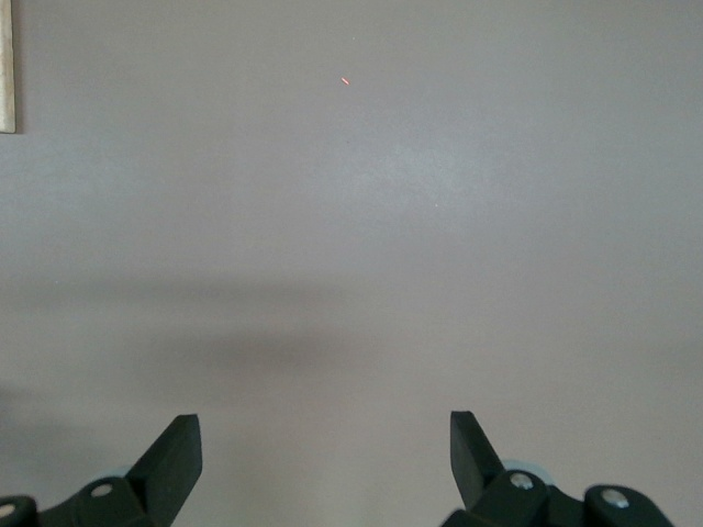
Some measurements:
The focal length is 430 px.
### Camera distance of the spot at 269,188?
I'd estimate 54.7 cm.

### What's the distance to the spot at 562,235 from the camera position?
About 55.8 cm from the camera.

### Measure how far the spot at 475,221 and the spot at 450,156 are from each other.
approx 8.9 cm

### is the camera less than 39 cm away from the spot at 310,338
No

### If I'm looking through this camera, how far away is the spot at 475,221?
Looks like 55.5 cm.

